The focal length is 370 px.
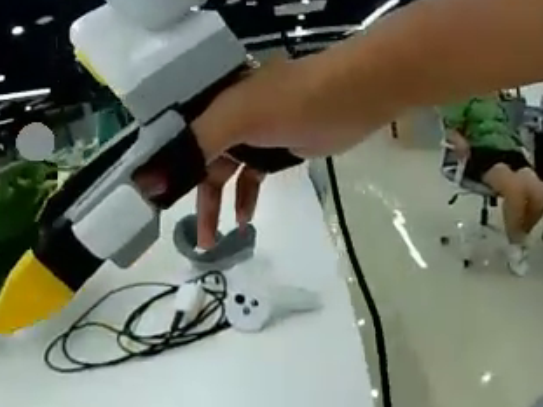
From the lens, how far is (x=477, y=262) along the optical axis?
2349 mm

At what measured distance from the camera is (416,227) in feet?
9.83

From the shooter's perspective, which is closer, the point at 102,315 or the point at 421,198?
the point at 102,315

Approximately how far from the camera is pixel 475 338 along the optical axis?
166.8 cm

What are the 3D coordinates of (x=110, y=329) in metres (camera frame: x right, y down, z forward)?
(-0.254, 0.197, 0.525)

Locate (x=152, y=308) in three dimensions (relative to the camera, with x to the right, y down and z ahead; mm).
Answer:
(-197, 173, 577)

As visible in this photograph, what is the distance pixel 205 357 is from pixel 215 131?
0.37 meters

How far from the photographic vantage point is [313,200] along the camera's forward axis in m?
1.04

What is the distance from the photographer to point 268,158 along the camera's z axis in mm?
221

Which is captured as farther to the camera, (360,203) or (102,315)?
(360,203)

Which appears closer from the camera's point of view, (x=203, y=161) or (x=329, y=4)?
(x=203, y=161)

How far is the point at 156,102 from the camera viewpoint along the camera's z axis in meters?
0.16

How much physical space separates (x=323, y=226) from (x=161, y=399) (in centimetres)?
55.3

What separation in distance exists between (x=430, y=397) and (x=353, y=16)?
482.4 centimetres

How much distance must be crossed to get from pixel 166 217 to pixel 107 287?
1.401 feet

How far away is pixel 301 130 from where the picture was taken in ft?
0.58

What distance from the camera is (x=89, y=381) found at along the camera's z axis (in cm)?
40.8
